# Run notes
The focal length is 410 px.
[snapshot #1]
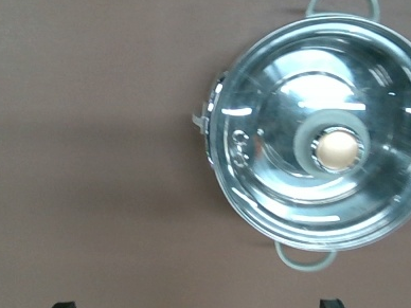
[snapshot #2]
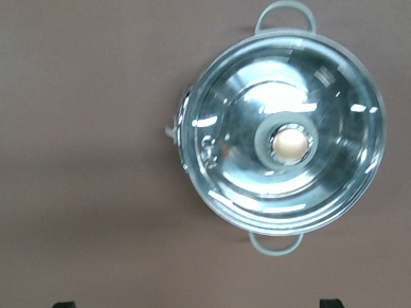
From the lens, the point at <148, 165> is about 62.4 cm away.
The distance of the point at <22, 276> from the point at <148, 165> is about 27.6 cm.
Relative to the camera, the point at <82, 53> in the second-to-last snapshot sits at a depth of 54.9 cm.
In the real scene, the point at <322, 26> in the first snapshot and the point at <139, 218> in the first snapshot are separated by 35.5 cm, point to point.
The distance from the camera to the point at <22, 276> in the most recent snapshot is 66.4 cm.
